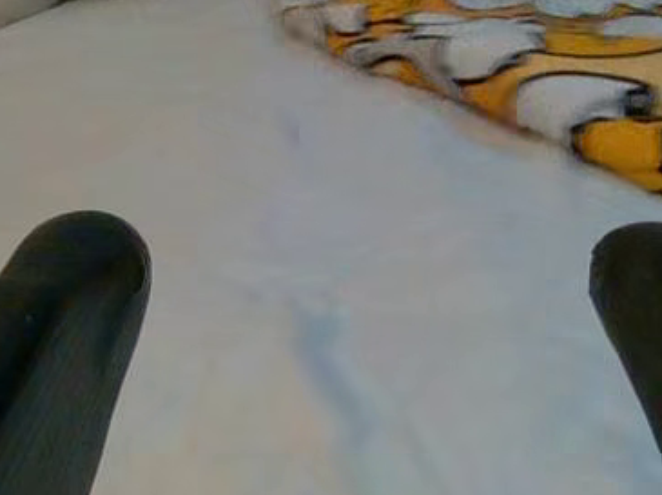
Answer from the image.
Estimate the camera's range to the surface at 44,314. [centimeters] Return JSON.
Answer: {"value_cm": 7.3}
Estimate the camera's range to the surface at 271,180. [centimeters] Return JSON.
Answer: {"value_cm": 52.9}
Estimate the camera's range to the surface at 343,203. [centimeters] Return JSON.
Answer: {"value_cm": 48.9}
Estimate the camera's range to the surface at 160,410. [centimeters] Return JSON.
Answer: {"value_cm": 35.8}
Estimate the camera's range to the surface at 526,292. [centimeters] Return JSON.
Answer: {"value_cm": 38.9}
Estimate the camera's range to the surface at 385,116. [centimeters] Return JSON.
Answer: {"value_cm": 58.8}
